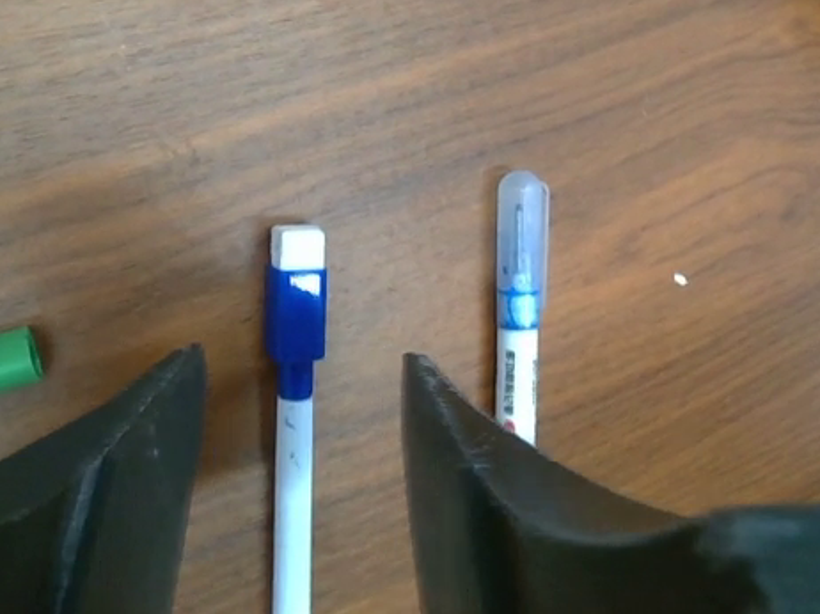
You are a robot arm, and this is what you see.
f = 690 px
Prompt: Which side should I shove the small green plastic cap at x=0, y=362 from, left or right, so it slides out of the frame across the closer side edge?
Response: right

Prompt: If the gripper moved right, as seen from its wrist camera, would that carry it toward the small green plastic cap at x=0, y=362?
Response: no

